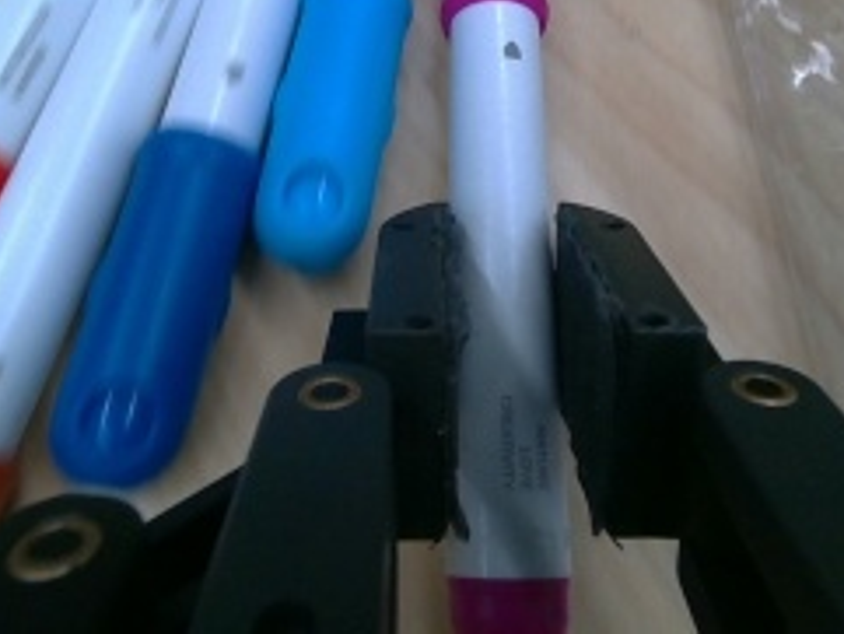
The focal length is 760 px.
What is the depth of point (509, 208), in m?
0.094
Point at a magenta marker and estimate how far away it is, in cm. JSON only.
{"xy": [509, 555], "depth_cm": 8.1}
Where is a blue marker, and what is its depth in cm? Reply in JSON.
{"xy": [334, 99], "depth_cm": 10.8}
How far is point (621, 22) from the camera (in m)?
0.137
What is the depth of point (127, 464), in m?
0.090
